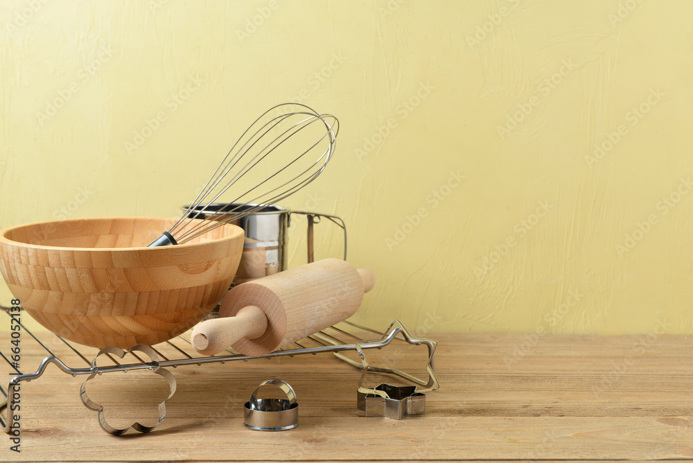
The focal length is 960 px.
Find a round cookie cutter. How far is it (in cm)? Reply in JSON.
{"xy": [272, 409], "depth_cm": 82.9}
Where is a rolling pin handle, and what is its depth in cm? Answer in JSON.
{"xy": [229, 330], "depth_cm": 77.7}
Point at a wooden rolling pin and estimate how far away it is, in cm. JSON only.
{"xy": [284, 308], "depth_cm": 82.4}
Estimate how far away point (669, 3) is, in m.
1.08
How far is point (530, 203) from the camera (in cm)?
110.9
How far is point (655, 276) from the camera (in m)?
1.12
